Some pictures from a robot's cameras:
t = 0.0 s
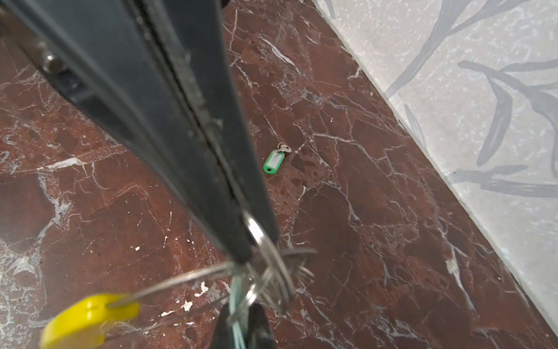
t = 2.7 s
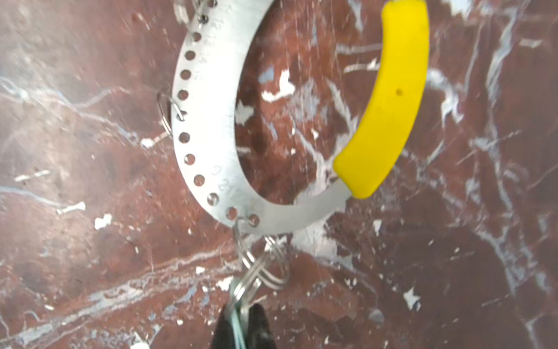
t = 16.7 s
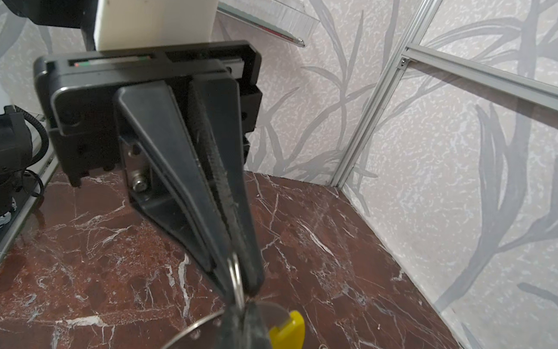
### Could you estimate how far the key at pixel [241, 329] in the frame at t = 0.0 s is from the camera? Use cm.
8.3

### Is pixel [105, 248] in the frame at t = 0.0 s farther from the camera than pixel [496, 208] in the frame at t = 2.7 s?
yes

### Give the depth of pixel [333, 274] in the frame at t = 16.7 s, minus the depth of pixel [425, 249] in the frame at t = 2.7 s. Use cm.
38.6

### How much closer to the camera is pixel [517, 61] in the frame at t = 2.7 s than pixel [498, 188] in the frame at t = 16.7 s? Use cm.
41.1

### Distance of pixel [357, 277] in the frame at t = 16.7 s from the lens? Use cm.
59.5

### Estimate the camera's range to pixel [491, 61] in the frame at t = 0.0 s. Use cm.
51.3

